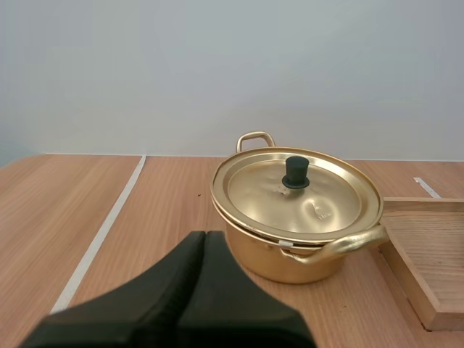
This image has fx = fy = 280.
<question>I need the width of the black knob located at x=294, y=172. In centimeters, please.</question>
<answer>2.0 centimeters</answer>
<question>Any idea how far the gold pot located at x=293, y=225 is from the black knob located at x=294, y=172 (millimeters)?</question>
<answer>56 millimeters</answer>
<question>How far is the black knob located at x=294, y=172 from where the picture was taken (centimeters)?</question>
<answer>27.1 centimeters</answer>
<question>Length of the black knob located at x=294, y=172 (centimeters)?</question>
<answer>3.2 centimeters</answer>
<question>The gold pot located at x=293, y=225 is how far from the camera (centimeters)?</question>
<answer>23.9 centimeters</answer>
